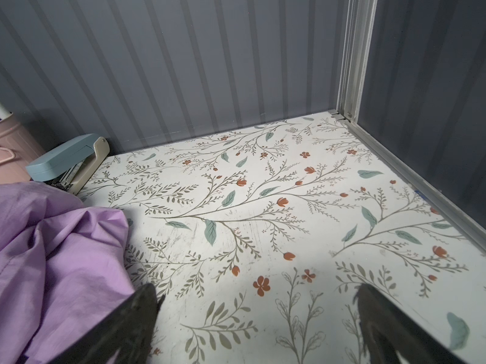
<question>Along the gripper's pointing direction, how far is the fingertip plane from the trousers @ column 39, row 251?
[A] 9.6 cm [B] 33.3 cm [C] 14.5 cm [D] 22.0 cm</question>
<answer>[A] 9.6 cm</answer>
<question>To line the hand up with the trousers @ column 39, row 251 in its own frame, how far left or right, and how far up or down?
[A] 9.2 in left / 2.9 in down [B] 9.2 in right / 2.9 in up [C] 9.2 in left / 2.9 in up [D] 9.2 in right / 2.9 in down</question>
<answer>[A] 9.2 in left / 2.9 in down</answer>
